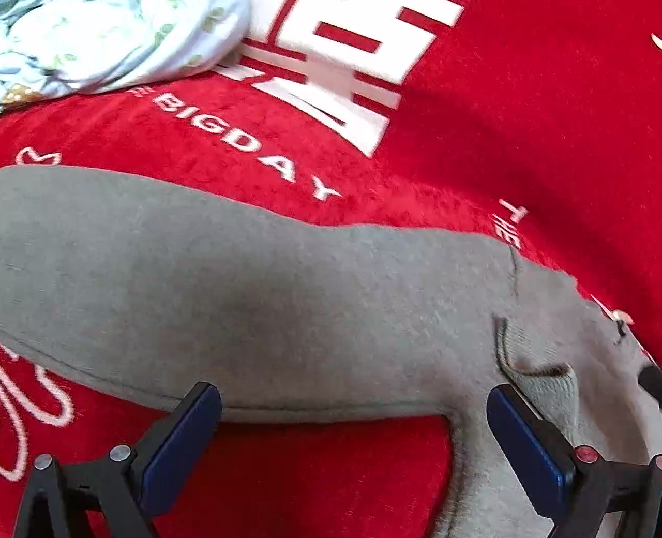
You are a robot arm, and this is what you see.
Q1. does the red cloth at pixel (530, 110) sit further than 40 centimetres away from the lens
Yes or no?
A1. No

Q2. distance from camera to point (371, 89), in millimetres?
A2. About 316 millimetres.

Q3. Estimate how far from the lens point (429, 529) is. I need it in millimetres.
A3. Approximately 98 millimetres.

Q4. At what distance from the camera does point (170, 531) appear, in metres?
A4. Estimated at 0.081 metres.

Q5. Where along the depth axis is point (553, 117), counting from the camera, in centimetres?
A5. 24.3 centimetres or so.

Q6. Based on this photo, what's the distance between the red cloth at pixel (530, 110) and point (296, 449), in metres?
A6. I get 0.351 metres.

